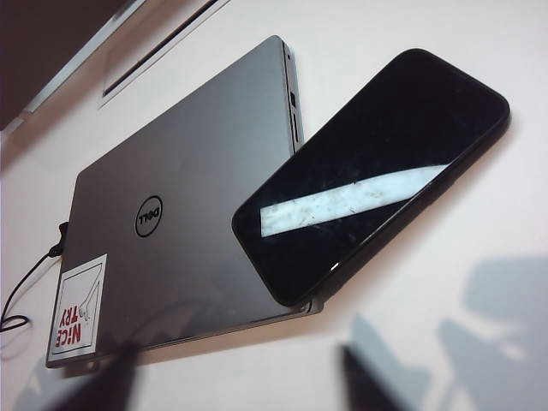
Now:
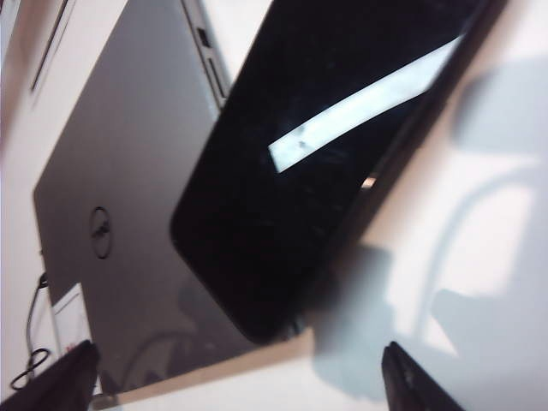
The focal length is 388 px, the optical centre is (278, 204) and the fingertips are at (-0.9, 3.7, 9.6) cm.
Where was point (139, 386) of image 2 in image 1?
[143, 345]
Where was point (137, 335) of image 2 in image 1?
[158, 301]
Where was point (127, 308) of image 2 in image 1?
[154, 279]
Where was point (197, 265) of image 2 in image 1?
[249, 246]
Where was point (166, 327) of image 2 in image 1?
[192, 296]
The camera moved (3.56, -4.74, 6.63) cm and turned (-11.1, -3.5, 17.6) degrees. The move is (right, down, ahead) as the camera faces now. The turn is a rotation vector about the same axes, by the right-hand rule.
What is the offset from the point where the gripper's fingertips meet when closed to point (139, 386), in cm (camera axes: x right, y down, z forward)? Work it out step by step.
Match in image 1: (143, 345)
Lens distortion: small
With the camera's turn undone = (143, 345) rotated by (11.1, 3.5, -17.6) degrees = (210, 292)
Disparity in y = 292 - 386 = -94 px
Pixels from centre = 292 - 204 = 88 px
Depth = (focal length * move down - pixels from centre * move ahead) / disparity = (388 * (-4.74) - 88 * 6.63) / (-94) = (-1839.12 - 583.44) / (-94) = -2422.56 / (-94) = 25.8 cm
Right of the camera = (x - centre x) * depth / focal length = (139 - 278) * 25.8 / 388 = -9.2 cm
Down from the camera = (y - centre y) * depth / focal length = (386 - 204) * 25.8 / 388 = 12.1 cm
From the fingertips = (right, down, depth) - fingertips = (-9.2, 12.1, 25.8) - (-0.9, 3.7, 9.6) = (-8.3, 8.4, 16.2) cm
Would closing now pinch that exact spot? no
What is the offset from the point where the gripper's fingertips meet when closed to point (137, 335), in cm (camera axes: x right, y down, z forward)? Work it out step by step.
Match in image 1: (158, 301)
Lens distortion: small
With the camera's turn undone = (158, 301) rotated by (11.1, 3.5, -17.6) degrees = (209, 251)
Disparity in y = 251 - 335 = -84 px
Pixels from centre = 251 - 204 = 47 px
Depth = (focal length * move down - pixels from centre * move ahead) / disparity = (388 * (-4.74) - 47 * 6.63) / (-84) = (-1839.12 - 311.61) / (-84) = -2150.73 / (-84) = 25.6 cm
Right of the camera = (x - centre x) * depth / focal length = (137 - 278) * 25.6 / 388 = -9.3 cm
Down from the camera = (y - centre y) * depth / focal length = (335 - 204) * 25.6 / 388 = 8.6 cm
From the fingertips = (right, down, depth) - fingertips = (-9.3, 8.6, 25.6) - (-0.9, 3.7, 9.6) = (-8.4, 4.9, 16.0) cm
Would closing now pinch that exact spot? no
